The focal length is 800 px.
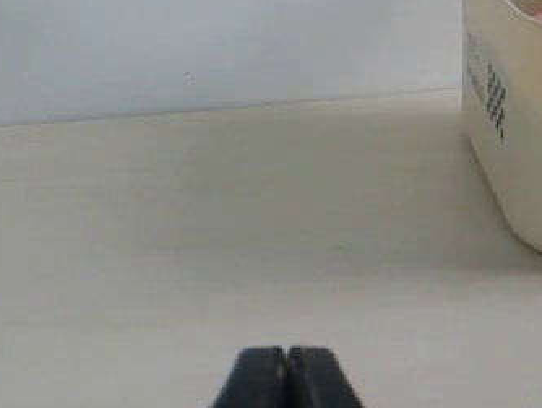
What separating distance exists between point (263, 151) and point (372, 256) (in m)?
0.161

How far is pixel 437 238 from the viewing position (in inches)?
19.57

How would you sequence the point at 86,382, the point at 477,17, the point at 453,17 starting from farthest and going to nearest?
1. the point at 453,17
2. the point at 477,17
3. the point at 86,382

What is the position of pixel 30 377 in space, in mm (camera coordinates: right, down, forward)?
(-123, 89, 414)

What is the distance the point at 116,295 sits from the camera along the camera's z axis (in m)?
0.470

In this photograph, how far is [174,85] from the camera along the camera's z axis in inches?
26.60

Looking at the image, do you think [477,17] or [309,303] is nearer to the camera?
[309,303]

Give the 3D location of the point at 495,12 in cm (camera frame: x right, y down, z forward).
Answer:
(13.3, -11.4, 47.1)

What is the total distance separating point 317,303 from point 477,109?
20.1cm

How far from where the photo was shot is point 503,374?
393mm

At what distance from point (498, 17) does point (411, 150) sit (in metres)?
0.152

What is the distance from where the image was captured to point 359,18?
654mm

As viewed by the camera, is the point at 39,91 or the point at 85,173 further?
the point at 39,91

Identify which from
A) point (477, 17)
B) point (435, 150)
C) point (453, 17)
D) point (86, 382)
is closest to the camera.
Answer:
point (86, 382)

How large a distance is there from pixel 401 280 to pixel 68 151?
0.997 ft

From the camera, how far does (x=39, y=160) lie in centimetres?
62.7

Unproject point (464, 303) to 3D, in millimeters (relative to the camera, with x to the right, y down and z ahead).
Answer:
(107, 55, 442)

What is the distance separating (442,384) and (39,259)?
0.263 meters

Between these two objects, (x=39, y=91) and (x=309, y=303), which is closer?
(x=309, y=303)

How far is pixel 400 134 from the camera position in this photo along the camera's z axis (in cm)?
62.5

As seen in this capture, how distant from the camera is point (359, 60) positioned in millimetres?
675

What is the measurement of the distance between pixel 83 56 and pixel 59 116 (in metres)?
0.061

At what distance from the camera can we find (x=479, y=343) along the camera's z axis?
1.354 feet
